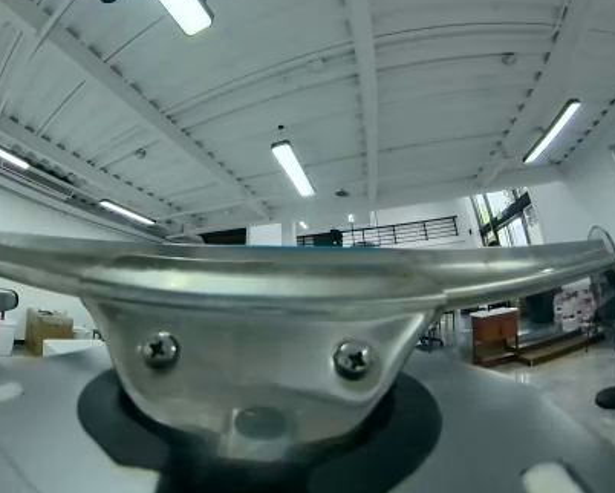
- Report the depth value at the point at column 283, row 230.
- 434 centimeters
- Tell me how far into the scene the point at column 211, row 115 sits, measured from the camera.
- 190 centimeters
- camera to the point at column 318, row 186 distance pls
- 364 centimeters
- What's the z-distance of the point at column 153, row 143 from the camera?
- 214 centimeters
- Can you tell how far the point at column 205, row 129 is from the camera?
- 208 centimeters
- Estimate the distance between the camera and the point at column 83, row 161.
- 216 centimeters
